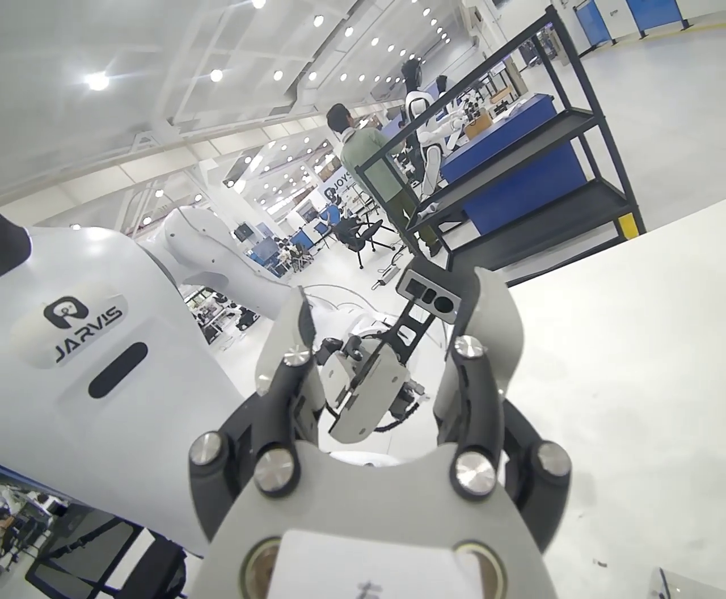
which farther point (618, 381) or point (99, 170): Point (99, 170).
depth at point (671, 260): 40.1 cm.
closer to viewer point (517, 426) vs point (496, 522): Point (496, 522).
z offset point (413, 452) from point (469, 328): 35.6 cm.
